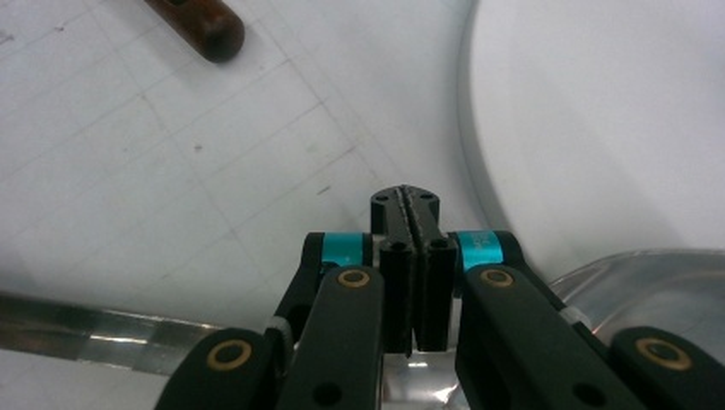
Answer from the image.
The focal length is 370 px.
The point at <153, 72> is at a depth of 12.8 cm.
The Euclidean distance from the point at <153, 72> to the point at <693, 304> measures 17.7 cm.
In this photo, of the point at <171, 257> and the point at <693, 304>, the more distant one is the point at <171, 257>.
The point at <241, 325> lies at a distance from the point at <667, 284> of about 11.9 cm.
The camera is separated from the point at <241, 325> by 11.4 cm.
